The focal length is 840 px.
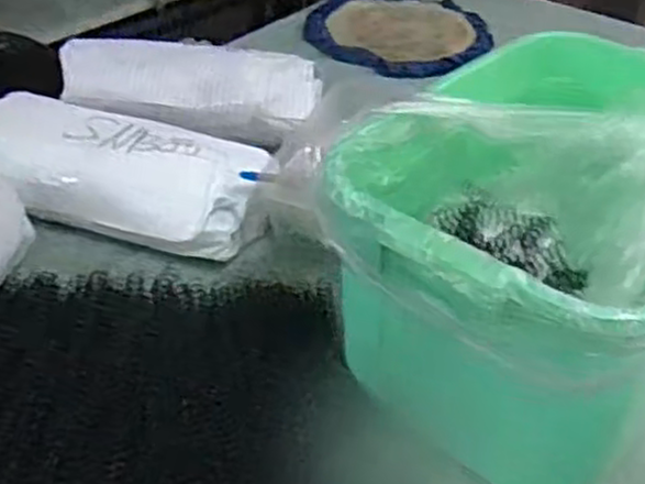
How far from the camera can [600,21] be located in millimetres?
1168

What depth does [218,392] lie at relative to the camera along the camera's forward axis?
1.921ft

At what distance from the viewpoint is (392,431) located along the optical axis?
1.909ft

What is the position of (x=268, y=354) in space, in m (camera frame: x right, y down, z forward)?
(-0.039, 0.082, 0.620)

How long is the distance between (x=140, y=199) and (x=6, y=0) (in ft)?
3.158

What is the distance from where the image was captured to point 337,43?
113.2 cm

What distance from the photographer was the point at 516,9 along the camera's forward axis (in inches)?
48.04

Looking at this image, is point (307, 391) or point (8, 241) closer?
point (307, 391)

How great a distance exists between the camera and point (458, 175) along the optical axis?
0.692 metres

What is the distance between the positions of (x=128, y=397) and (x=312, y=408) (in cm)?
12.4

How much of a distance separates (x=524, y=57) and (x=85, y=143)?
0.394m

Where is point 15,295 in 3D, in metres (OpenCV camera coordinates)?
(-0.229, 0.039, 0.651)

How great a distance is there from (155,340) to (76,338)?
56 millimetres

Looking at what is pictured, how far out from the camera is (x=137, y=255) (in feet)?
2.342

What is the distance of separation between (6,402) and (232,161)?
26.4 centimetres

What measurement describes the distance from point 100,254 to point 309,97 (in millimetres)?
276

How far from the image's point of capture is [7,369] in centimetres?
59.7

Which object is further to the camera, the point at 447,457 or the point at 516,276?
the point at 447,457

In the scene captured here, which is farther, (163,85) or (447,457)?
(163,85)

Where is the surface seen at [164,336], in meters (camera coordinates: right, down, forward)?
(-0.113, 0.067, 0.616)

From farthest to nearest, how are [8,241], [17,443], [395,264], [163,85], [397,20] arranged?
[397,20] → [163,85] → [8,241] → [17,443] → [395,264]

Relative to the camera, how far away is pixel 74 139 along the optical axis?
769mm

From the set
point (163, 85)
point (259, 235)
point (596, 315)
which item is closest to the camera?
point (596, 315)
